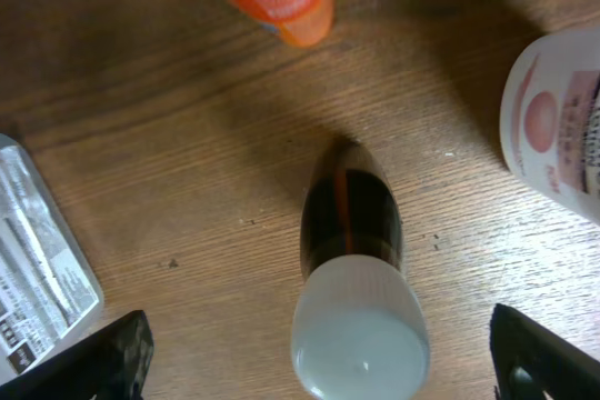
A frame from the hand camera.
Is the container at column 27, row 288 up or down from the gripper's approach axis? Down.
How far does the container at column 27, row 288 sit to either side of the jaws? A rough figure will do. Left: 5 in.
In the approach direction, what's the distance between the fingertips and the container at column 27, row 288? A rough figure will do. Roughly 2 in.
